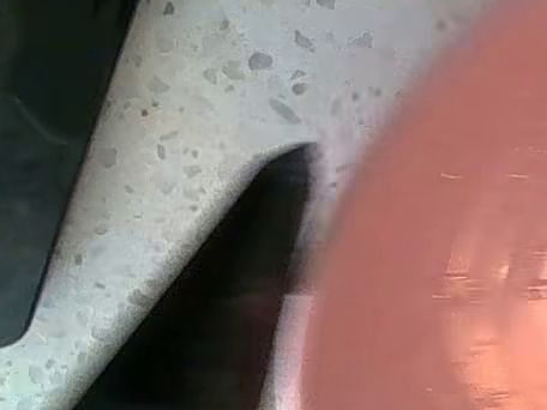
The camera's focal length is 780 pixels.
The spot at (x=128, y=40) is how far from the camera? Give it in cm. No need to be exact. Its depth is about 14 centimeters.
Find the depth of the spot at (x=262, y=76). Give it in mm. Maybe 142 millimeters.
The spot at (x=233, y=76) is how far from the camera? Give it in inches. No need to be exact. Depth: 6 inches.
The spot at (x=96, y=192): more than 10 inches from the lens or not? no
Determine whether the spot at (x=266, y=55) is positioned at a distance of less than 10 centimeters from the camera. no
